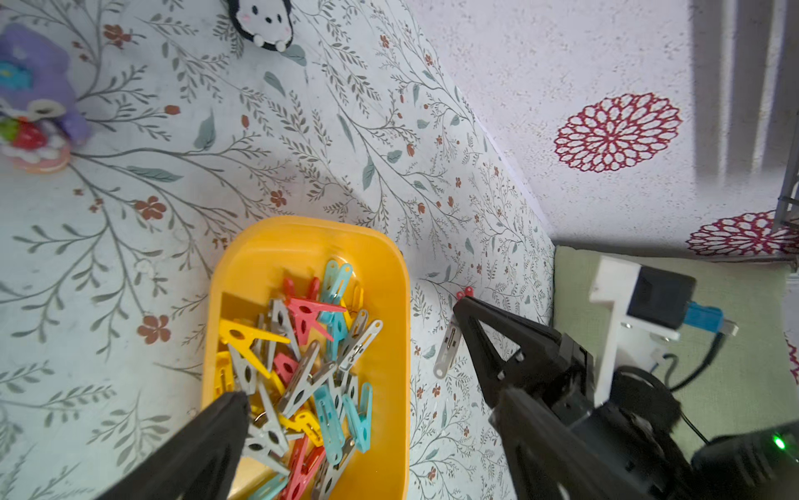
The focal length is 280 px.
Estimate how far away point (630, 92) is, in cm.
43.1
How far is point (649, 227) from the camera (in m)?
0.644
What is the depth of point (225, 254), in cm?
16.3
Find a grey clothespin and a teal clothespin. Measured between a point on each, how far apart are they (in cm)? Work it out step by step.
Grey clothespin: at (306, 382), depth ~ 22.9 cm
Teal clothespin: at (323, 400), depth ~ 24.3 cm
Gap across the image ~ 2.3 cm
Depth gap = 24.3 - 22.9 = 1.4 cm
Total distance = sqrt(gap across the image**2 + depth gap**2) = sqrt(2.3**2 + 1.4**2) = 2.7 cm
